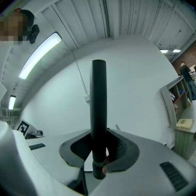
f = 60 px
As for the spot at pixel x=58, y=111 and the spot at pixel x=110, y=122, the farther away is the spot at pixel x=58, y=111.
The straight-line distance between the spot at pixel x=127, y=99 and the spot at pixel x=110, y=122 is 39.2 centimeters.
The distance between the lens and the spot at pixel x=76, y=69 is 98.5 centimeters.
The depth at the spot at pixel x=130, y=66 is 79.2 centimeters.
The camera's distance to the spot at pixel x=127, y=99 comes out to 72.7 centimeters.
